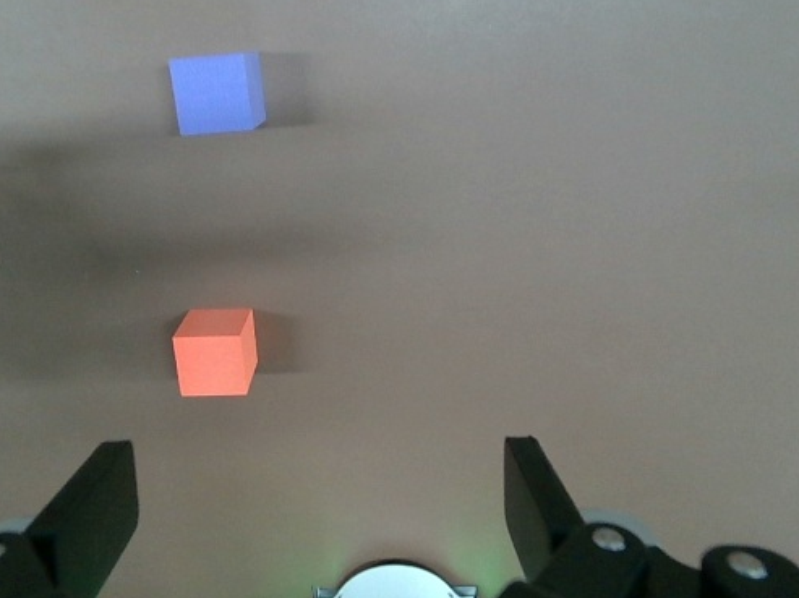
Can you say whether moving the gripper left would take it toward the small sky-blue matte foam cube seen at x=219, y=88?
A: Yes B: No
A

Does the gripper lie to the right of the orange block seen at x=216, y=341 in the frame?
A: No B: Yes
B

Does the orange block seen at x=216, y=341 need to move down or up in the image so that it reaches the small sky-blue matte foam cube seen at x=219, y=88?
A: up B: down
A

